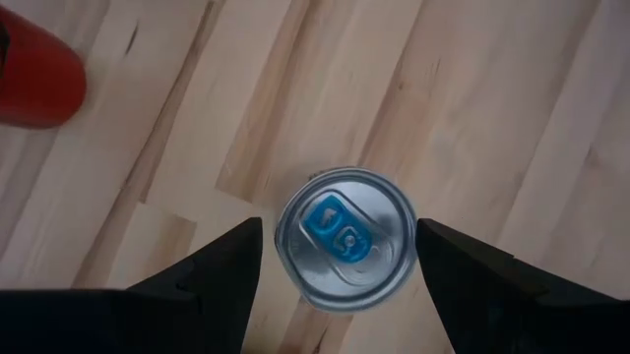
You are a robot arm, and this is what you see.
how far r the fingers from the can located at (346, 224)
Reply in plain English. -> Something like 0.5in.
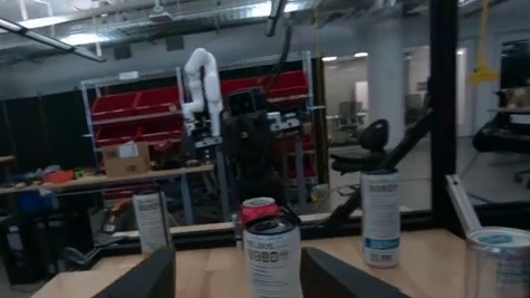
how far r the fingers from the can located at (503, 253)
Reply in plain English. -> Something like 12.2in.
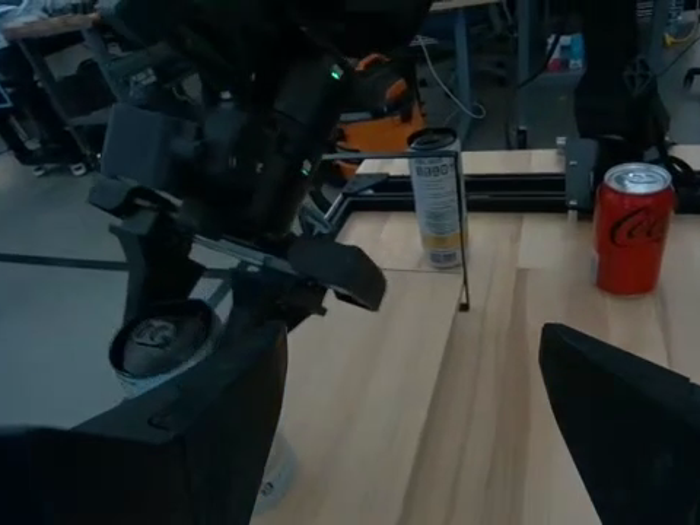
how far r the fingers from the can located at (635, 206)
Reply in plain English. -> Something like 14.8in.
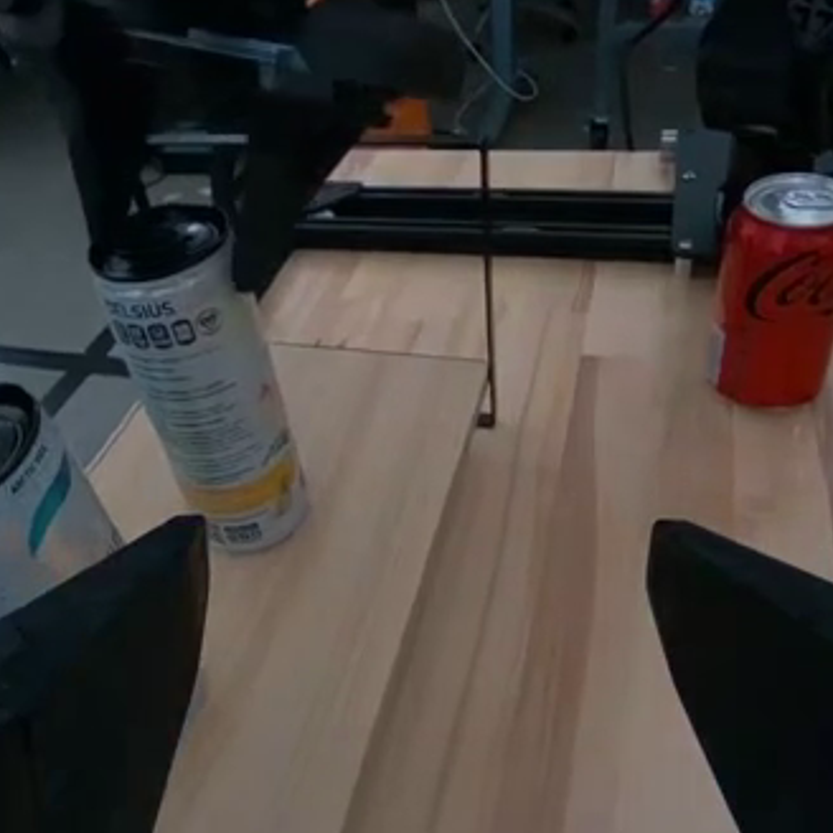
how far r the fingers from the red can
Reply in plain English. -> Something like 14.6in.
